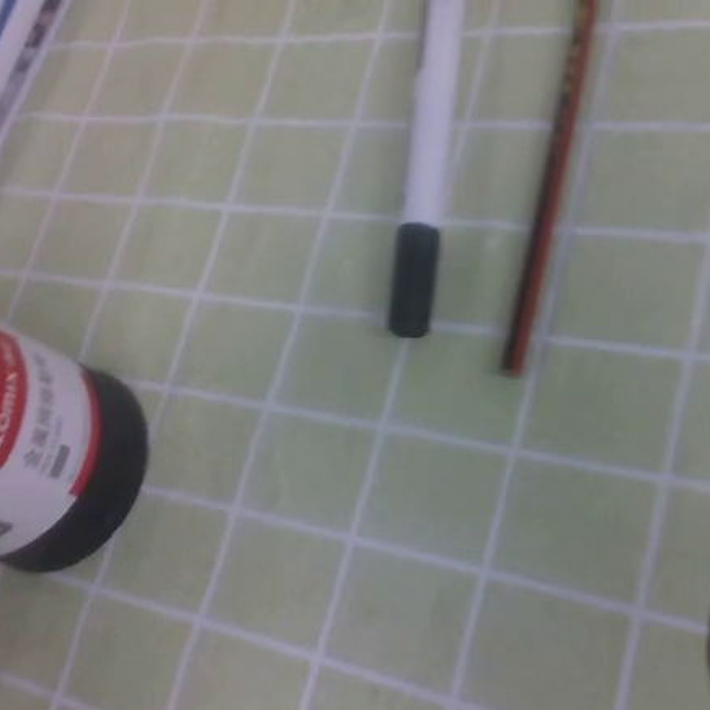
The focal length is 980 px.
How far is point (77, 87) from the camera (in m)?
0.454
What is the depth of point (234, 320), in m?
0.374
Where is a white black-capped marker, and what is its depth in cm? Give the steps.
Location: (418, 240)
Opposite edges: (408, 165), (449, 170)
Apparent size = sqrt((449 - 408)**2 + (170 - 165)**2) = 41 px
Physical size ~ 1.5 cm
Depth = focal length * physical size / apparent size = 980 * 1.5 / 41 = 35.9 cm
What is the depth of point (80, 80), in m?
0.455
